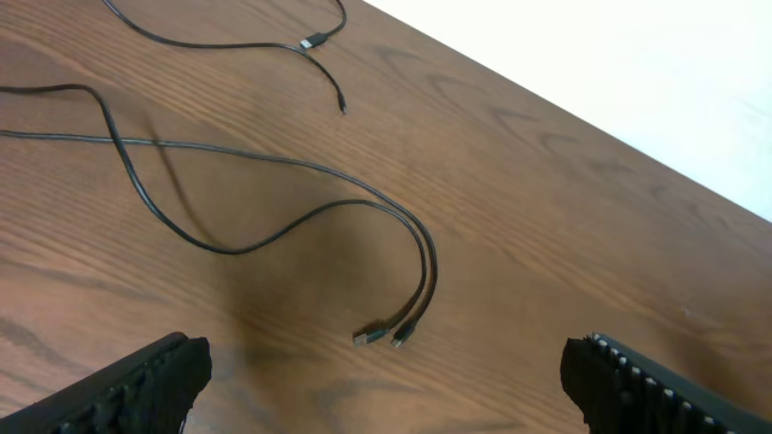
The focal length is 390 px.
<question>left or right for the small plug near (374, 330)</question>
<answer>left</answer>
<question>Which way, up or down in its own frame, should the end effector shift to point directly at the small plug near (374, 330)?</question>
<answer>down</answer>
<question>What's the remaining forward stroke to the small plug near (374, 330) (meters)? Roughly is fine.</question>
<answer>0.22 m</answer>
